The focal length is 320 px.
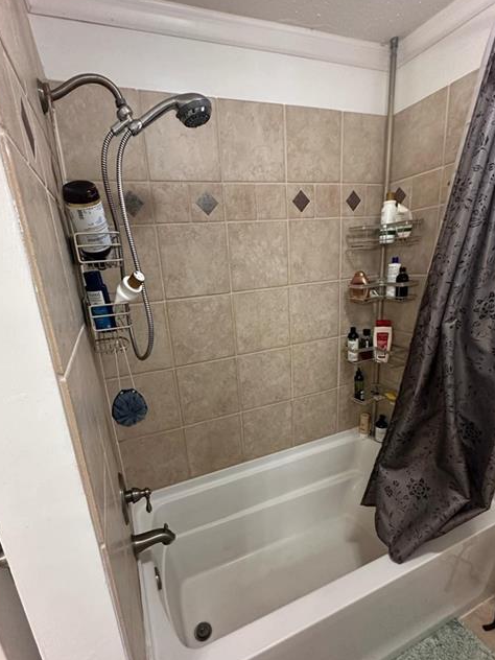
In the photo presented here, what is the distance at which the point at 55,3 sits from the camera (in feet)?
3.15

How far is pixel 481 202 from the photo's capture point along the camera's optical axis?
3.26ft

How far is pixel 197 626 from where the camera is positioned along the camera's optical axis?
1.08 meters

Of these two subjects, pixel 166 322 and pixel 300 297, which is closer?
pixel 166 322

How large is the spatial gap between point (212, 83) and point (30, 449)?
1.29 m

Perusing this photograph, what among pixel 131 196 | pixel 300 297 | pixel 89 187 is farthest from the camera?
pixel 300 297

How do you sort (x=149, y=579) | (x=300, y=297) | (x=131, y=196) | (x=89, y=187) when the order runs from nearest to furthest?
(x=89, y=187) → (x=149, y=579) → (x=131, y=196) → (x=300, y=297)

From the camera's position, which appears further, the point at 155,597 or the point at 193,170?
the point at 193,170

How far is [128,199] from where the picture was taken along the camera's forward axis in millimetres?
1103

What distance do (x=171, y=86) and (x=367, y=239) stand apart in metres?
0.97

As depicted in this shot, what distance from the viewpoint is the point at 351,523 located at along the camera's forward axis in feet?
4.88

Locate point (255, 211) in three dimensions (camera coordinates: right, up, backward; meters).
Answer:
(0.03, 0.45, -1.28)

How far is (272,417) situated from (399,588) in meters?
0.73

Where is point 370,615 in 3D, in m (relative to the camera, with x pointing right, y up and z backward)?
(0.36, -0.83, -0.88)

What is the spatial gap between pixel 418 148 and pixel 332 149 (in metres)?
0.34

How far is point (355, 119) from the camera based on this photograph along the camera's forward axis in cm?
140

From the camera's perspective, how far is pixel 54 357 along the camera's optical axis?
322 millimetres

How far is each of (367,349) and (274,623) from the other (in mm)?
1112

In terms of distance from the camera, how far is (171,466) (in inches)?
50.5

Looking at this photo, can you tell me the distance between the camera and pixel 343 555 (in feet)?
4.43

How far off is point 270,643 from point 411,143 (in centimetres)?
176

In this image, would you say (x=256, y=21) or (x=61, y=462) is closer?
(x=61, y=462)

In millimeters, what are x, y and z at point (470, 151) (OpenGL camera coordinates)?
(662, 524, -1028)
